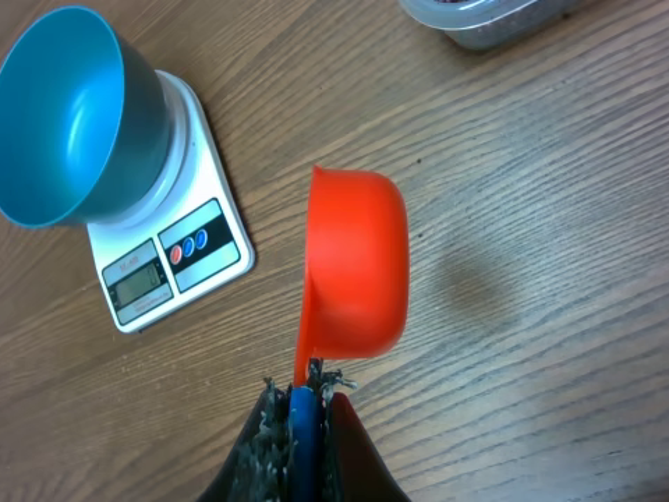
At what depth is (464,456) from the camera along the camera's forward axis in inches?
10.98

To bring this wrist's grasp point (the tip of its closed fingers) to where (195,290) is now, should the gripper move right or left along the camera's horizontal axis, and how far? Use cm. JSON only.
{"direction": "left", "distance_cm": 10.8}

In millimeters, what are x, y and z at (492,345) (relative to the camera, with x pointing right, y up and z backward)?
(96, -57, -279)

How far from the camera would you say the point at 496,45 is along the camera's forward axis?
284 mm

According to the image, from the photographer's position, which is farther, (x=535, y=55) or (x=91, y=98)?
(x=91, y=98)

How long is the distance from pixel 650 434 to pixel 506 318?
9.0cm

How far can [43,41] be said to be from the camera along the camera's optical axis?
35.0 centimetres

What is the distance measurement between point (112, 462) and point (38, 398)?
0.122 meters

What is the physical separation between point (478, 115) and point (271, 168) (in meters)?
0.159

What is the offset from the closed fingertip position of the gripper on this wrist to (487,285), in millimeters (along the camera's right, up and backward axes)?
(98, 13, -189)

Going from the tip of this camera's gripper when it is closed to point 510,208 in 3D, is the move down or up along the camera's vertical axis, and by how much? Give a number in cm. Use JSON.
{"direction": "up", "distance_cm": 6.1}

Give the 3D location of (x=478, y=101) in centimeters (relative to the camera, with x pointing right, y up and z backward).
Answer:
(9.4, 9.8, -29.8)

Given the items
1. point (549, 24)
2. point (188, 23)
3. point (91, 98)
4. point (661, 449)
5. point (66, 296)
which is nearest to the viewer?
point (661, 449)

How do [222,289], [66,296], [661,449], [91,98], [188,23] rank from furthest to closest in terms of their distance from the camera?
[66,296] → [188,23] → [91,98] → [222,289] → [661,449]

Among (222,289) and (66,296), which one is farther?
(66,296)

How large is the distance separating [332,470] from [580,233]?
25.1 centimetres

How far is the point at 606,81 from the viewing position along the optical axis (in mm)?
269

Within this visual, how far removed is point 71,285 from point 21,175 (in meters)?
0.126

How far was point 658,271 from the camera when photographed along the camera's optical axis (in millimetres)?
249

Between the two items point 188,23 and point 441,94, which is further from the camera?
point 188,23

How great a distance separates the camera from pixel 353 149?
0.333 m

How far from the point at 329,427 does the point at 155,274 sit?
0.337m

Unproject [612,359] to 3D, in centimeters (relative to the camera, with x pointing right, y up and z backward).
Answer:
(15.3, -5.9, -25.3)

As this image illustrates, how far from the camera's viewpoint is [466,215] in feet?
0.965

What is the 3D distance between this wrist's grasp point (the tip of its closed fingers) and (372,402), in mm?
224

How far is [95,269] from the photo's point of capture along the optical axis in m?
0.435

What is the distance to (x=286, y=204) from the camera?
1.153 feet
